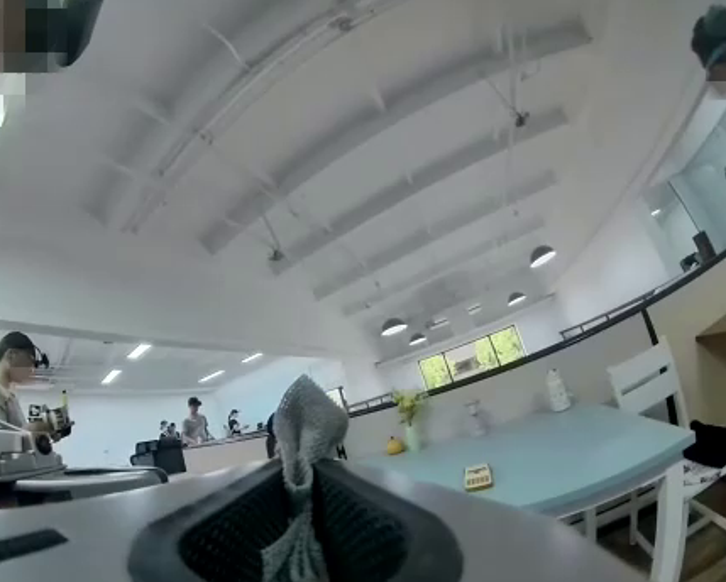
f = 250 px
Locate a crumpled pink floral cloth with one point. not in view
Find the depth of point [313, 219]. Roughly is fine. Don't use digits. three hundred eighty-two centimetres
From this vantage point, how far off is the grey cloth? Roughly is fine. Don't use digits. nine centimetres
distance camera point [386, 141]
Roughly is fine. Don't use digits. three hundred three centimetres
